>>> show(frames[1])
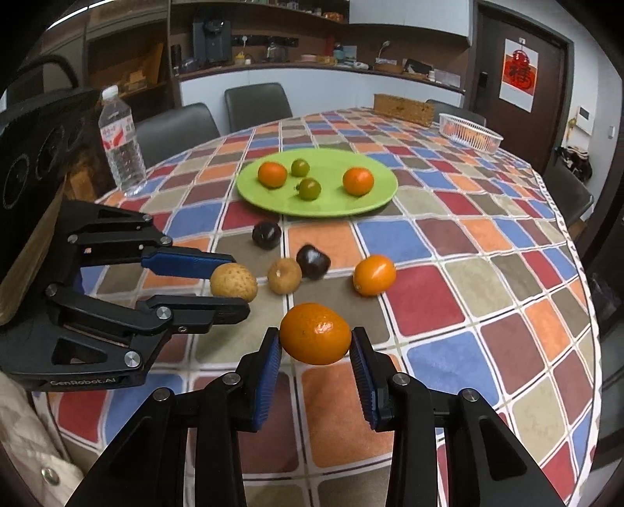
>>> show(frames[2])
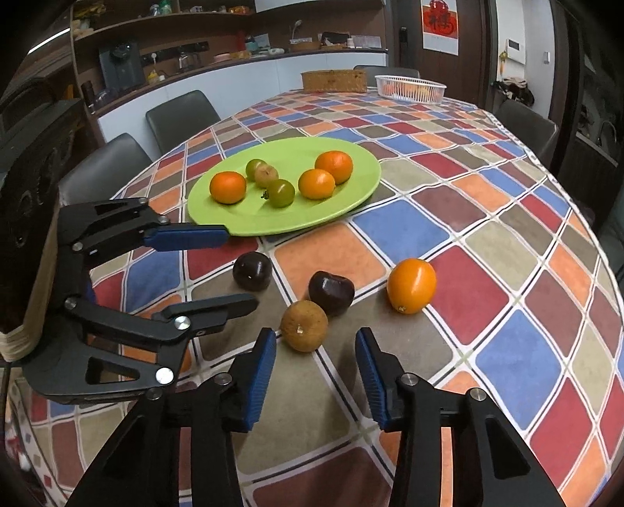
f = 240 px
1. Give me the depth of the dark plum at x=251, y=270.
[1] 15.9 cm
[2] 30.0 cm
[1] 15.9 cm
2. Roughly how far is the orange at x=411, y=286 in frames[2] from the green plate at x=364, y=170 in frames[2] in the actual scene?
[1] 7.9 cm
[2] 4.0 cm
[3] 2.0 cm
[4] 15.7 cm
[4] 15.7 cm
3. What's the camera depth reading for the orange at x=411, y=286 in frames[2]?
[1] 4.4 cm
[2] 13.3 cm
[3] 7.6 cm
[2] 13.3 cm
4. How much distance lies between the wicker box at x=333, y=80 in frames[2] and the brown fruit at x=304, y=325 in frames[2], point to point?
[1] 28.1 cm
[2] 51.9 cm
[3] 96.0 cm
[3] 96.0 cm
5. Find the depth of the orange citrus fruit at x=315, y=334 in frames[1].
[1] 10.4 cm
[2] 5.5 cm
[1] 10.4 cm
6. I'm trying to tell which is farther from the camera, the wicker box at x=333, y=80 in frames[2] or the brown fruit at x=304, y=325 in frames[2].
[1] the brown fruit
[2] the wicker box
[2] the wicker box
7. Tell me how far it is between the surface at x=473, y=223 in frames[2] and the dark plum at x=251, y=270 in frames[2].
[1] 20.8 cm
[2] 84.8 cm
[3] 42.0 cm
[1] 20.8 cm
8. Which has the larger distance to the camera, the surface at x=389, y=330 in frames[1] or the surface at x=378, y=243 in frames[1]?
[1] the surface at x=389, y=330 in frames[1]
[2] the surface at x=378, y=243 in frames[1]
[2] the surface at x=378, y=243 in frames[1]
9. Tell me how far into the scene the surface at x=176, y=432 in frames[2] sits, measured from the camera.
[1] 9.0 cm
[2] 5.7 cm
[2] 5.7 cm
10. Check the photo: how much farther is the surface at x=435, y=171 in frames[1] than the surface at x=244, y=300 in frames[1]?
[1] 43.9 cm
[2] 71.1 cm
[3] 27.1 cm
[3] 27.1 cm
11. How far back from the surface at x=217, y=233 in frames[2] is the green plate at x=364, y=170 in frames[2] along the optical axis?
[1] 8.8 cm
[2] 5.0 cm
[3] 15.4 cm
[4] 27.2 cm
[1] 8.8 cm
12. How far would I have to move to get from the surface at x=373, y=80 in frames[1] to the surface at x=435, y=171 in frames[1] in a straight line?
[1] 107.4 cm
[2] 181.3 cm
[2] 181.3 cm
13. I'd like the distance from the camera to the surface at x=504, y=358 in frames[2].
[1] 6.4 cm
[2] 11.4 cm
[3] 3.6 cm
[2] 11.4 cm
